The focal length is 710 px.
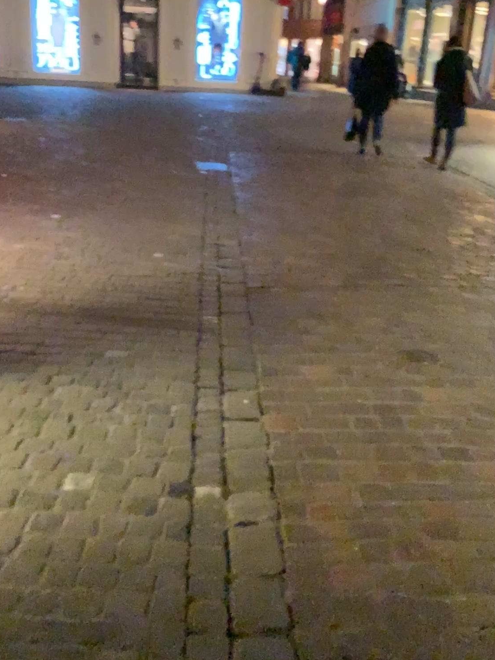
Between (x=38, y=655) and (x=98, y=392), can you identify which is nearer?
(x=38, y=655)

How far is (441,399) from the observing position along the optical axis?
2.86 metres

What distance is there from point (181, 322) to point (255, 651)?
2064 mm

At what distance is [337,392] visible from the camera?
2.88 meters

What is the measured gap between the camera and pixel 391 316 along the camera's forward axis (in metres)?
3.69

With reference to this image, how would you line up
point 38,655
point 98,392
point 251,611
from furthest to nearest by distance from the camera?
point 98,392 > point 251,611 > point 38,655

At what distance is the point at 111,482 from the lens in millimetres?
2228

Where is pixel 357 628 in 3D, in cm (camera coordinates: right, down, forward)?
(26, 71, 172)

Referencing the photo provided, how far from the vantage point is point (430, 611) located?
69.8 inches

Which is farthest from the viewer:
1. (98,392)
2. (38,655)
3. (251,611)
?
(98,392)

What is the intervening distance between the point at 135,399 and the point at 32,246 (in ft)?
7.09

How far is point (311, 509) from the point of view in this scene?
2.16 m

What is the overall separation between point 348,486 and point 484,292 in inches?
87.0

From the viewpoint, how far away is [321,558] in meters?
1.95

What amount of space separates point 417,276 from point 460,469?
2.13m

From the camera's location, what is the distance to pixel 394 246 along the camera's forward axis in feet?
16.3

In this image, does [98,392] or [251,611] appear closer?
[251,611]

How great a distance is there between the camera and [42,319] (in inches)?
135

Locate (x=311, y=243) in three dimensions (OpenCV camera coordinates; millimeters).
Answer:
(447, -610, 4989)

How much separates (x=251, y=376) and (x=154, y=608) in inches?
54.2

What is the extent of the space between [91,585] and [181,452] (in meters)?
0.69

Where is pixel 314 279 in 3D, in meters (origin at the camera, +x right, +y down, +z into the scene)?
(0.40, -0.30, 4.24)
